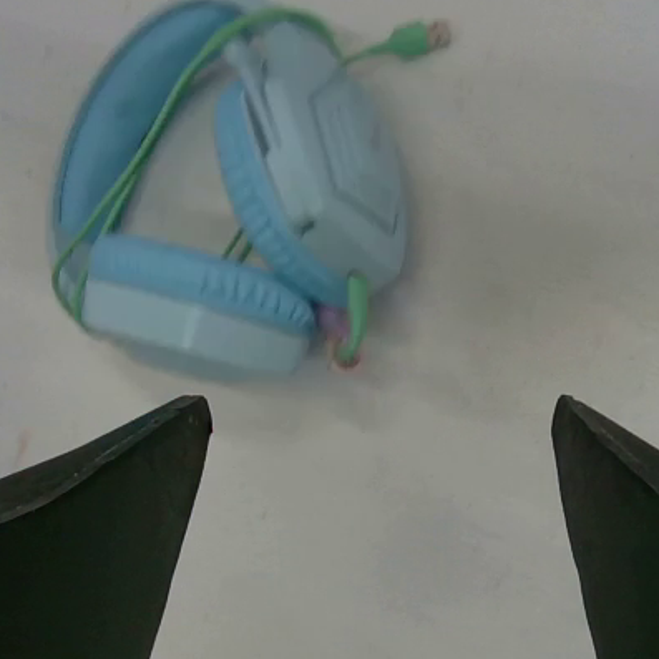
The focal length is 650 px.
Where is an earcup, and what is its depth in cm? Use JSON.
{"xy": [253, 193], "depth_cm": 26.6}
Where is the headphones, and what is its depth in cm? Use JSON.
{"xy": [309, 160], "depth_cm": 26.7}
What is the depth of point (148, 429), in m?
0.120
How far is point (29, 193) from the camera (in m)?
0.422
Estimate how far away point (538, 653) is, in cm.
30.2
